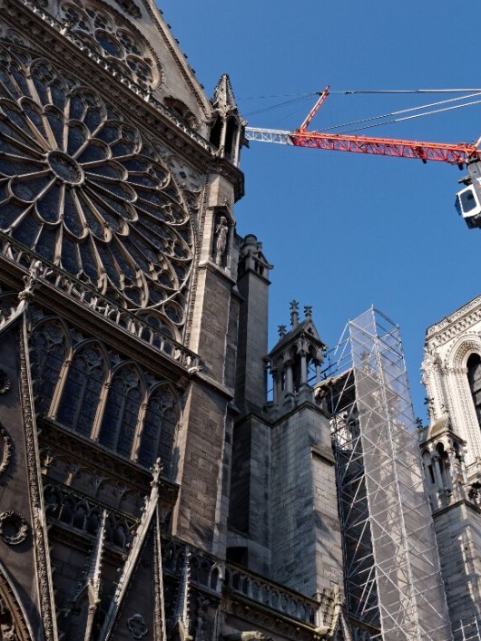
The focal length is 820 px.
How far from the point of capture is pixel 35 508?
38.0 feet

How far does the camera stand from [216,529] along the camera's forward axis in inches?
634

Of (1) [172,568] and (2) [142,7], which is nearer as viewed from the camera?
(1) [172,568]

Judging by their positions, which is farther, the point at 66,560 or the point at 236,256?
the point at 236,256

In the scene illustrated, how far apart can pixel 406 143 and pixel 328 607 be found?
115ft

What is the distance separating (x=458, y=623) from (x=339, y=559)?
732 cm

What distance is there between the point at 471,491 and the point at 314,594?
1198cm

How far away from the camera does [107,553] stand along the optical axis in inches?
499

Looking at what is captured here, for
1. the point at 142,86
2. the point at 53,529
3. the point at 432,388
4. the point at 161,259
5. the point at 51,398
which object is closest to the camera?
the point at 53,529

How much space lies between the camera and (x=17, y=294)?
1543cm

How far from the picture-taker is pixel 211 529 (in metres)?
16.0

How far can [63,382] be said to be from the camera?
16.1 meters

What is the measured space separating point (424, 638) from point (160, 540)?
29.7 feet

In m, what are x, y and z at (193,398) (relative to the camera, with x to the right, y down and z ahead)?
(-1.01, 1.69, 18.14)

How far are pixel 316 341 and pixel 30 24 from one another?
11.8 m

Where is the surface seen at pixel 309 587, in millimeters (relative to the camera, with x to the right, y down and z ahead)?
(1445, 5500, 17254)

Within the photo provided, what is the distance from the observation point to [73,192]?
66.0 feet

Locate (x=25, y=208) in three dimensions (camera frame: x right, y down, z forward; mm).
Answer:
(-4798, -2530, 18543)

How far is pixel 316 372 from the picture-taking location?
2369 centimetres

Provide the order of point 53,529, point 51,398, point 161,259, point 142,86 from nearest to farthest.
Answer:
1. point 53,529
2. point 51,398
3. point 161,259
4. point 142,86

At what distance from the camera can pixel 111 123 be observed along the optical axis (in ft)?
75.7

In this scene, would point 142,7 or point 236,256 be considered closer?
point 236,256

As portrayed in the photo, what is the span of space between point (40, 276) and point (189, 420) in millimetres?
4301
